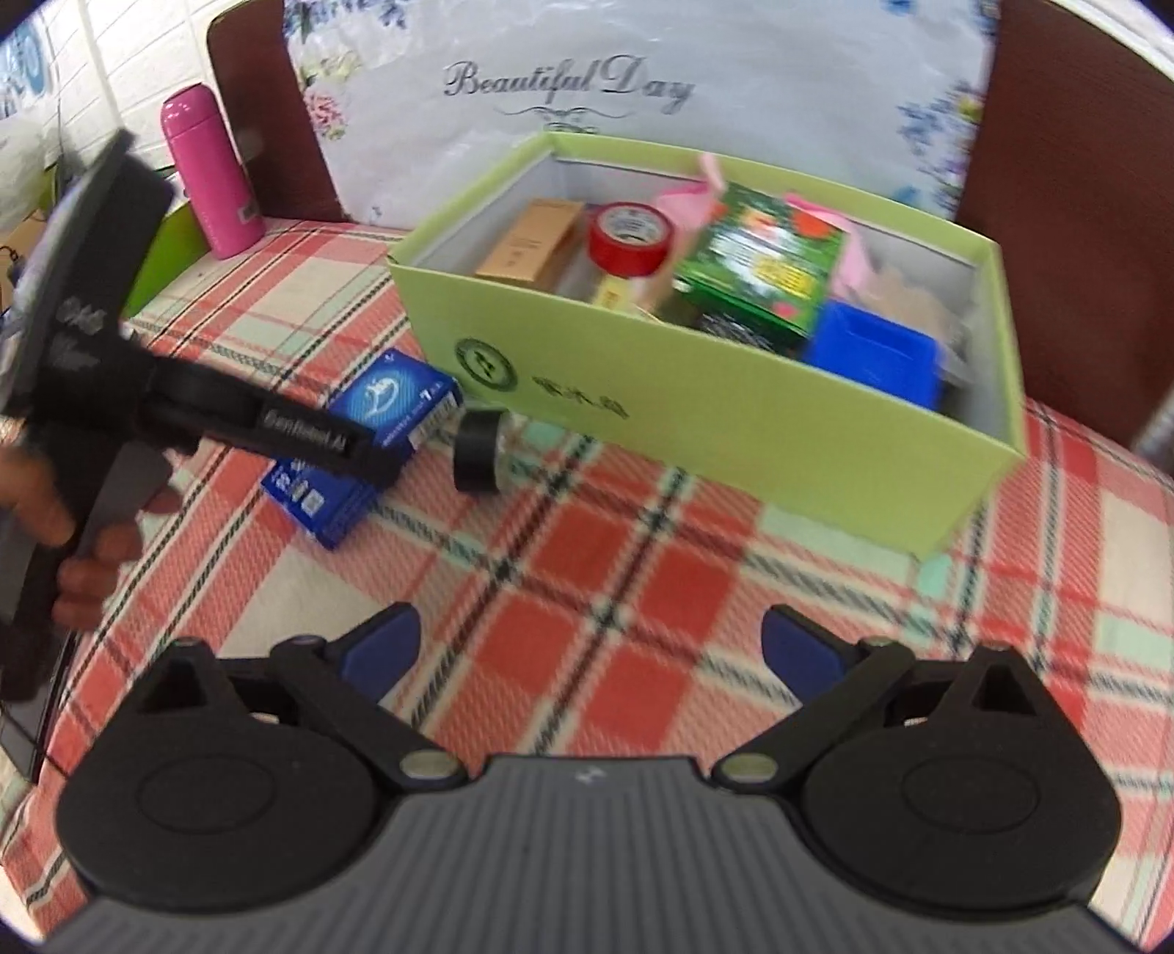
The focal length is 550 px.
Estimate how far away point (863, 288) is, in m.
0.225
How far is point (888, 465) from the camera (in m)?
0.183
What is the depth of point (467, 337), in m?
0.245
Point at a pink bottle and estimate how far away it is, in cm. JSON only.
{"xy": [218, 190], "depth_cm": 39.4}
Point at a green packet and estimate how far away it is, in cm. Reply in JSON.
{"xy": [760, 266], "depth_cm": 20.7}
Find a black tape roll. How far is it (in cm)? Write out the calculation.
Position in the image: (478, 452)
Endpoints: (476, 493), (483, 409)
Apparent size = √((483 − 476)² + (493 − 409)²) = 84 px
Physical size ≈ 3.9 cm
Distance = focal length × physical size ÷ apparent size = 550 × 3.9 ÷ 84 = 25.5 cm
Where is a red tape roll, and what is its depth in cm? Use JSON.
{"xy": [629, 240], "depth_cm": 26.4}
